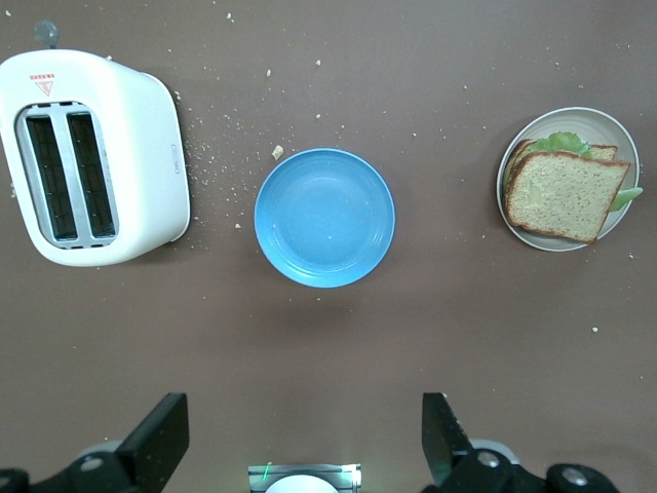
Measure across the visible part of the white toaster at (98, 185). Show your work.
True span ≈ 21.5 cm
Edges: (76, 50), (111, 263)
Span in pixels = √((111 - 76)² + (263 - 50)²) = 216 px
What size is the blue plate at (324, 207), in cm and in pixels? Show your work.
True span ≈ 19.6 cm
Edges: (255, 218), (394, 218)
Span in pixels = 394 - 255 = 139 px
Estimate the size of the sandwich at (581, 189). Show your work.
True span ≈ 17.3 cm
Edges: (505, 170), (627, 201)
Span in pixels = √((627 - 505)² + (201 - 170)²) = 126 px
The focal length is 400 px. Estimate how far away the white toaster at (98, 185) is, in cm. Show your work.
Distance from the camera = focal length × true span / span in pixels = 400 × 21.5 / 216 = 39.8 cm
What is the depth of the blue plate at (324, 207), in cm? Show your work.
Distance from the camera = focal length × true span / span in pixels = 400 × 19.6 / 139 = 56.4 cm
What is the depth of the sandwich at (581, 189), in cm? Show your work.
Distance from the camera = focal length × true span / span in pixels = 400 × 17.3 / 126 = 54.9 cm
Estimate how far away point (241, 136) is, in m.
0.556
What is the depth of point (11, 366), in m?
0.635
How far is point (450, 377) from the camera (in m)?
0.646
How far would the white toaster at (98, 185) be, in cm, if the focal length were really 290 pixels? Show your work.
Distance from the camera = focal length × true span / span in pixels = 290 × 21.5 / 216 = 28.9 cm
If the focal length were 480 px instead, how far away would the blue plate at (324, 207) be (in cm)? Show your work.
Distance from the camera = focal length × true span / span in pixels = 480 × 19.6 / 139 = 67.7 cm
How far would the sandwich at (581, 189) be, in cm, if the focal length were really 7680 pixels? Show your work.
Distance from the camera = focal length × true span / span in pixels = 7680 × 17.3 / 126 = 1054.5 cm
